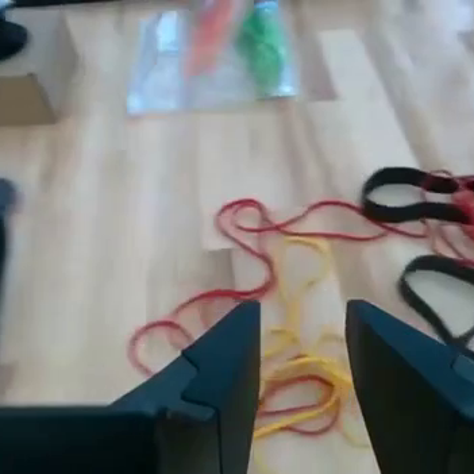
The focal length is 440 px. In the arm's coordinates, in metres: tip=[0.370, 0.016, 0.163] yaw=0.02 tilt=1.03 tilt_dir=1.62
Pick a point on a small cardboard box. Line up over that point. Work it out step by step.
Small cardboard box: at (11, 92)
Where the gripper would land: (303, 469)
Gap right in the picture: about -0.231 m
Gap up in the picture: about 0.277 m
Picture right, in the arm's axes = (cos(yaw), sin(yaw)) = (cos(0.02), sin(0.02)) = (1.000, 0.020)
Picture up, in the arm's axes = (-sin(yaw), cos(yaw)) = (-0.020, 1.000)
Move = gap right * picture right + gap up * picture up = -0.231 * (1.000, 0.020) + 0.277 * (-0.020, 1.000) = (-0.237, 0.272) m
Goal = tip + move = (0.370, 0.016) + (-0.237, 0.272) = (0.133, 0.288) m
Distance to move = sqrt((-0.237)^2 + 0.272^2) = 0.361 m
Lined up to begin with (within 0.02 m)? 0.361 >= 0.02, so no
